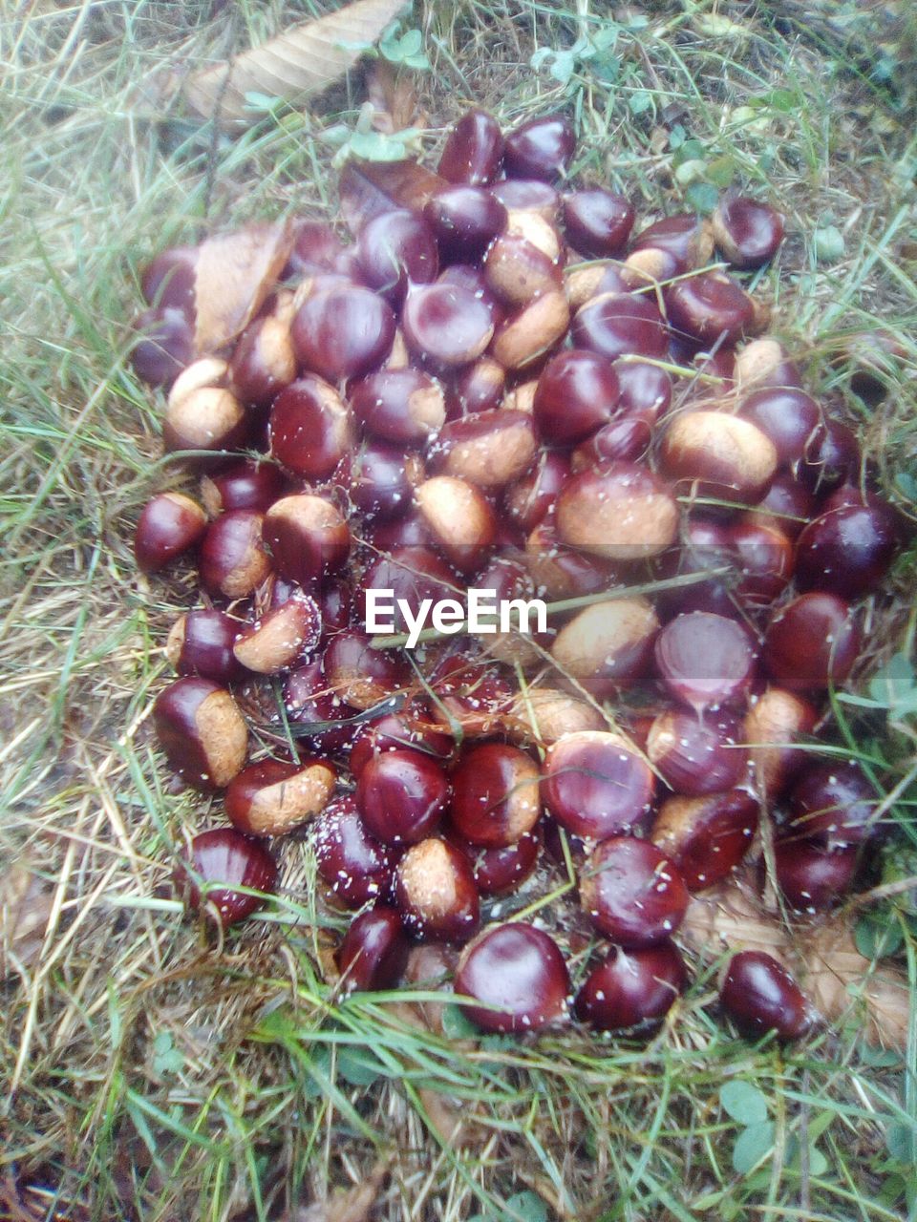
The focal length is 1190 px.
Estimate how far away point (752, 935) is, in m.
0.315
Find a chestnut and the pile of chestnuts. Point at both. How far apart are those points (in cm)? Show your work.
Chestnut: at (618, 512), depth ≈ 31.1 cm
Pile of chestnuts: at (515, 492), depth ≈ 34.1 cm
Gap in the image plane ≈ 2.7 cm
Depth gap = 34.1 − 31.1 = 3.0 cm
Straight-line distance = √(gap in the image plane² + depth gap²) = √(2.7² + 3.0²) = 4.0 cm
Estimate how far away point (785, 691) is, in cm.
31.8
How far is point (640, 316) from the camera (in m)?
0.349
